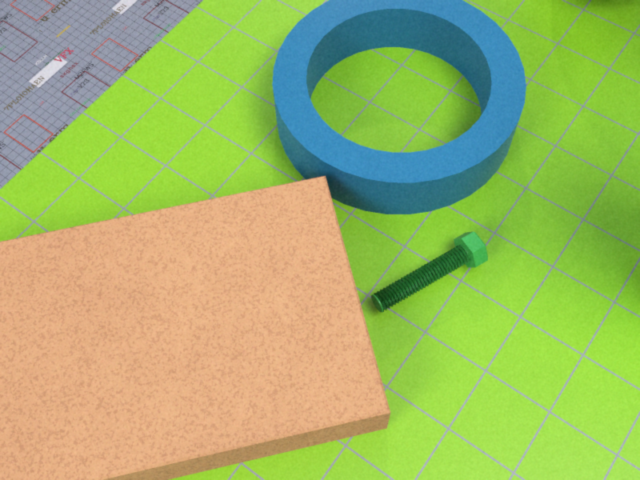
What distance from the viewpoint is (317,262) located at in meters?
0.27

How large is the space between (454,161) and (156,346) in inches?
5.14

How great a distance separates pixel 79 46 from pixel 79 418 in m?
1.03

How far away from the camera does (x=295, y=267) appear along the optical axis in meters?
0.27

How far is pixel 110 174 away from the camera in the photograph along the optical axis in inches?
12.56

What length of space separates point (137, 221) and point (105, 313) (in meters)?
0.04

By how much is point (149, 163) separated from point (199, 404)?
118 mm

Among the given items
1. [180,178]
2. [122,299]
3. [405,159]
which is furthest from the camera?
[180,178]

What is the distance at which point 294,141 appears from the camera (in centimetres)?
30.0

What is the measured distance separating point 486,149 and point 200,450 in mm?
154

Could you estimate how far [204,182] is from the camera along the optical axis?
31.6cm

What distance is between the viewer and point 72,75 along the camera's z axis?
1137 mm

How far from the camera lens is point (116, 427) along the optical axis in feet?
0.81

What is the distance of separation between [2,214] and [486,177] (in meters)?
0.20

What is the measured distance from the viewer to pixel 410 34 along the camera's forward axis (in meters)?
0.34

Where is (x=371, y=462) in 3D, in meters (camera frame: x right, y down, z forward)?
(0.018, 0.077, 0.260)

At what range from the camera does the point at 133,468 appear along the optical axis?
23.9 cm

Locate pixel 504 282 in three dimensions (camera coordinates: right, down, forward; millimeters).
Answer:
(71, 17, 291)

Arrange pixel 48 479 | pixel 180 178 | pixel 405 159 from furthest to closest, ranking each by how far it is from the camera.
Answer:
pixel 180 178, pixel 405 159, pixel 48 479

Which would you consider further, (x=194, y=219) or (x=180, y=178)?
(x=180, y=178)

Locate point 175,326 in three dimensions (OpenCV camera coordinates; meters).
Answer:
(-0.050, 0.030, 0.262)

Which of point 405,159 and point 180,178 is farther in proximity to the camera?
point 180,178
